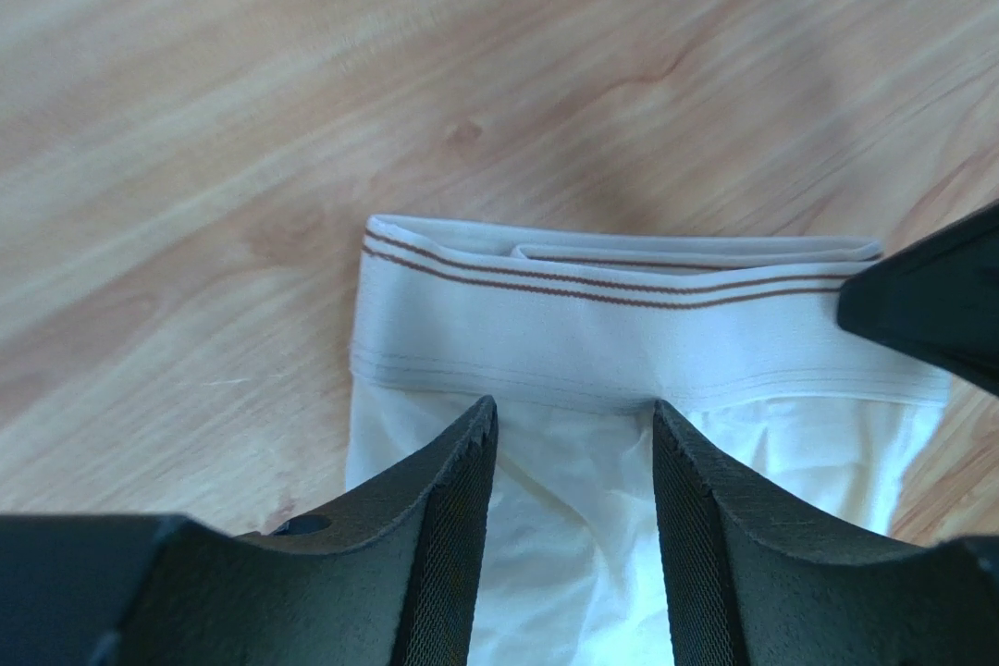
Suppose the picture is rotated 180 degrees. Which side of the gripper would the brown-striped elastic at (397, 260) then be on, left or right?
Right.
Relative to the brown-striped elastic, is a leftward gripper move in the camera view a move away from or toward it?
Toward.
